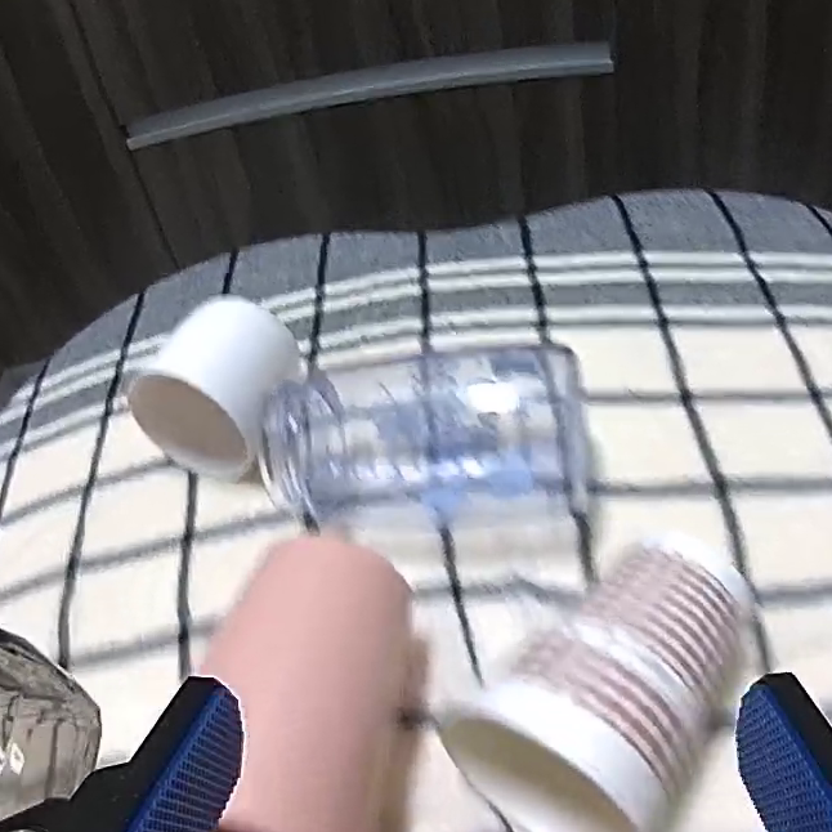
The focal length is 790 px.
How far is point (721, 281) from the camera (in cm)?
41.3
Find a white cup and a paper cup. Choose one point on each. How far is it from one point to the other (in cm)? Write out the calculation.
White cup: pixel (201, 398), depth ≈ 32.5 cm
Paper cup: pixel (580, 741), depth ≈ 19.6 cm
Gap in the image plane ≈ 17.9 cm
Depth gap = 32.5 − 19.6 = 12.9 cm
Straight-line distance = √(gap in the image plane² + depth gap²) = √(17.9² + 12.9²) = 22.1 cm
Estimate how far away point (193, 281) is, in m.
0.49
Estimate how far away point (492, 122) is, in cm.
86.4
